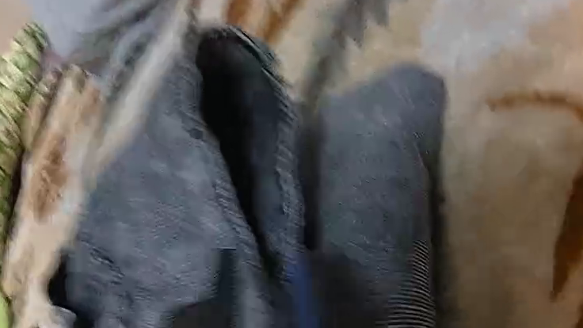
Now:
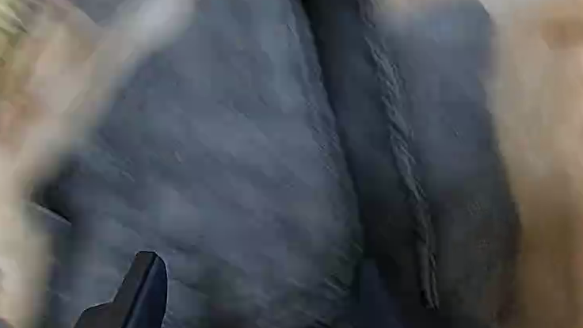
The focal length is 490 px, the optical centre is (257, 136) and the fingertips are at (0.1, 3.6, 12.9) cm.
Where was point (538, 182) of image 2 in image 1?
[481, 278]
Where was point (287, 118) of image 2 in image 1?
[210, 244]
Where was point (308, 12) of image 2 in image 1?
[220, 136]
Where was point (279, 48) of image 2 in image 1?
[196, 176]
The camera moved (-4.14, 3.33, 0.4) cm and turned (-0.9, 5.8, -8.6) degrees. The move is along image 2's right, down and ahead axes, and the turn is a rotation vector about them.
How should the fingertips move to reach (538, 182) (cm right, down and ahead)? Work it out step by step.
Same point in image 1: (481, 278)
Lens distortion: too large to triangulate
Estimated depth ~ 13.7 cm
Right of the camera ~ 8.9 cm
Down from the camera ~ 1.5 cm
Offset = (right, down, depth) - fingertips = (8.9, 1.5, 13.7) - (0.1, 3.6, 12.9) = (8.8, -2.1, 0.8) cm
Between the fingers? no
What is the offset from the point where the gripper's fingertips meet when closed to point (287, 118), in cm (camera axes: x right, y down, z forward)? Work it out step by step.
Same point in image 1: (210, 244)
Lens distortion: small
Corrected for the turn = (210, 244) rotated by (0.9, -5.8, 8.6) degrees = (144, 226)
Shift in x = 144 - 287 = -143 px
Pixels from centre = 144 - 257 = -113 px
Depth = (focal length * move right - pixels from centre * move ahead) / shift = (490 * (-4.14) - (-113) * 0.4) / (-143) = (-2028.6 - (-45.2)) / (-143) = -1983.4 / (-143) = 13.9 cm
Right of the camera = (x - centre x) * depth / focal length = (287 - 257) * 13.9 / 490 = 0.9 cm
Down from the camera = (y - centre y) * depth / focal length = (118 - 136) * 13.9 / 490 = -0.5 cm
Offset = (right, down, depth) - fingertips = (0.9, -0.5, 13.9) - (0.1, 3.6, 12.9) = (0.8, -4.1, 1.0) cm
Between the fingers? no
